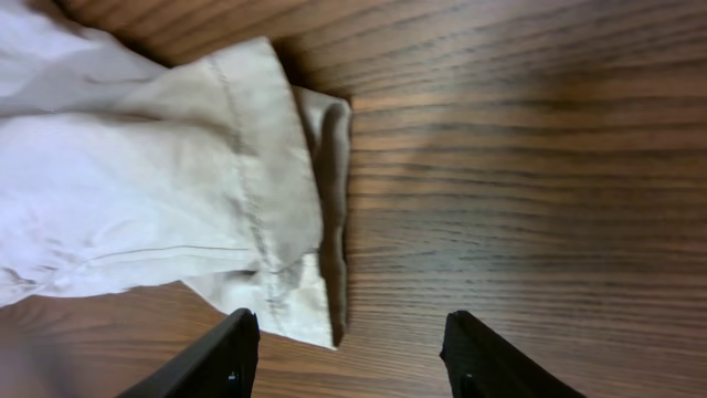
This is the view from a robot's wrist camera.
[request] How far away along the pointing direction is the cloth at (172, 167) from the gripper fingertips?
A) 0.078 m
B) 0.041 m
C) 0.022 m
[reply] A
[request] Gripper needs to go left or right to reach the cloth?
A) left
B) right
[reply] A
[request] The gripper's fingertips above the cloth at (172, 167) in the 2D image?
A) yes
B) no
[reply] B
